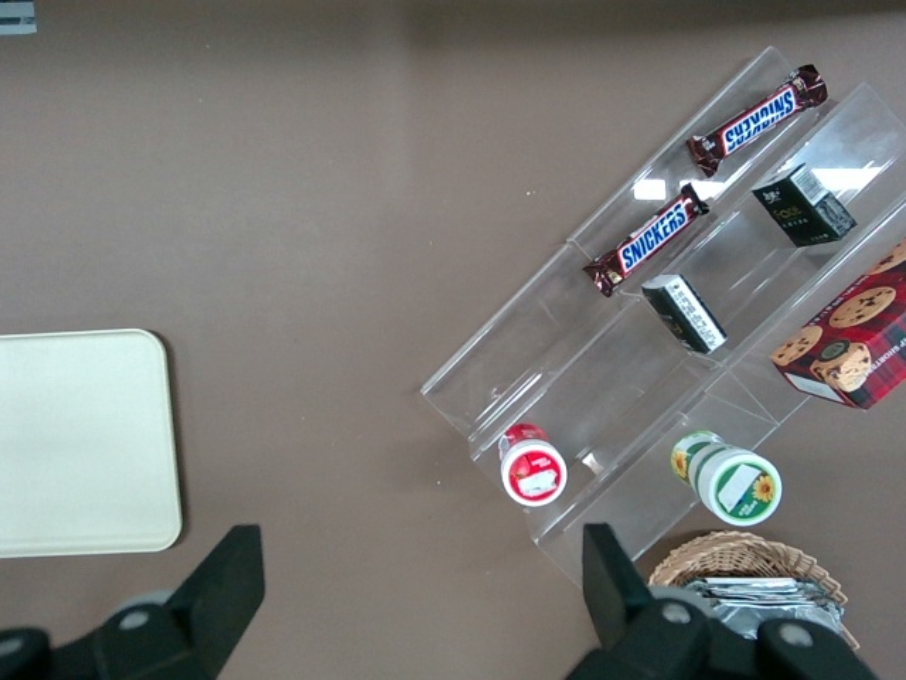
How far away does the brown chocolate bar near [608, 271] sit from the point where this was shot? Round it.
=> approximately 54 centimetres
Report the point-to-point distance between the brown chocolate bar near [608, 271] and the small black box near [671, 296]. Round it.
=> approximately 9 centimetres
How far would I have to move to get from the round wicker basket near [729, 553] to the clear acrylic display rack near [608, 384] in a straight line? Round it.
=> approximately 22 centimetres
